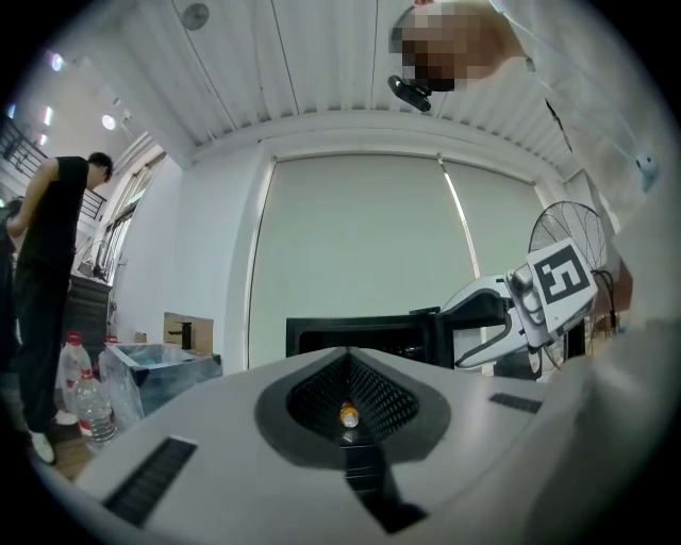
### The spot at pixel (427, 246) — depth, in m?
1.099 meters

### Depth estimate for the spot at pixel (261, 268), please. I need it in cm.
110.4 centimeters

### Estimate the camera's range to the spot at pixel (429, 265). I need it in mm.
1063 millimeters

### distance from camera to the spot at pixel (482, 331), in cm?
29.0 centimeters

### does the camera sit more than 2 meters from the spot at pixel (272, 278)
no

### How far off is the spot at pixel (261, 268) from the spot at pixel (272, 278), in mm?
126 millimeters

